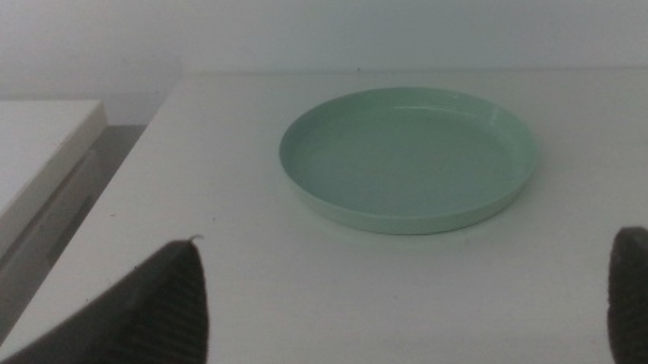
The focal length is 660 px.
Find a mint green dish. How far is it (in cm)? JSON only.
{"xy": [407, 158], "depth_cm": 48.2}
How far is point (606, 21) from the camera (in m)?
0.61
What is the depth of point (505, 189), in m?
0.44
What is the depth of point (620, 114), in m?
0.54
